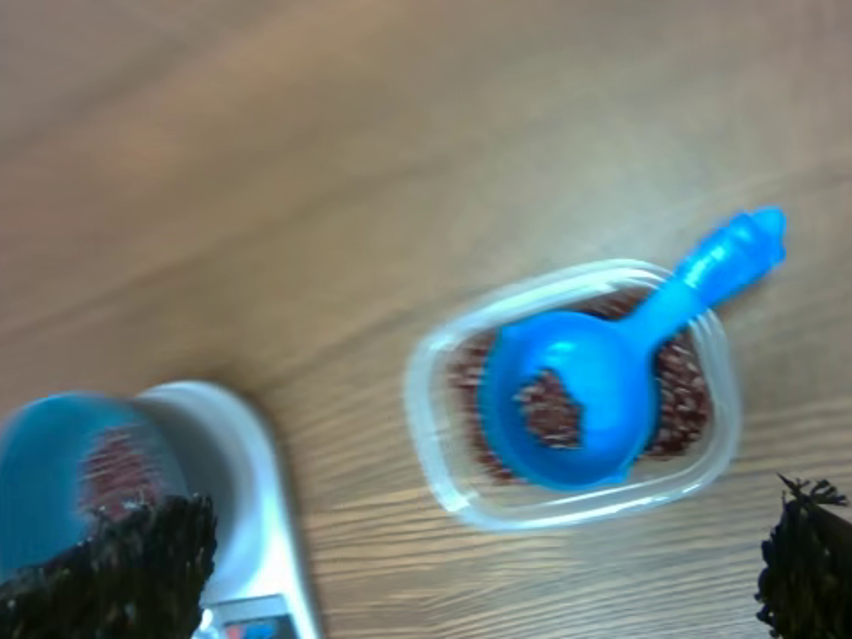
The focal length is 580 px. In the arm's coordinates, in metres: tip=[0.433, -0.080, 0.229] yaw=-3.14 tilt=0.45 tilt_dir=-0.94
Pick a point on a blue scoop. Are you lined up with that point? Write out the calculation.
Blue scoop: at (599, 352)
Going straight down, the gripper lands at: (611, 360)
Error right in the picture ≈ -0.008 m
Error up in the picture ≈ 0.003 m
Picture right, in the arm's axes = (cos(yaw), sin(yaw)) = (cos(-3.14), sin(-3.14)) = (-1.000, -0.002)
Picture up, in the arm's axes = (-sin(yaw), cos(yaw)) = (0.002, -1.000)
Move = error right × picture right + error up × picture up = -0.008 × (-1.000, -0.002) + 0.003 × (0.002, -1.000) = (0.008, -0.003) m
Goal = tip + move = (0.433, -0.080) + (0.008, -0.003) = (0.441, -0.083) m
Distance to move = √(0.008² + (-0.003)²) = 0.009 m
Lined up (within 0.02 m)? 0.009 < 0.02, so yes
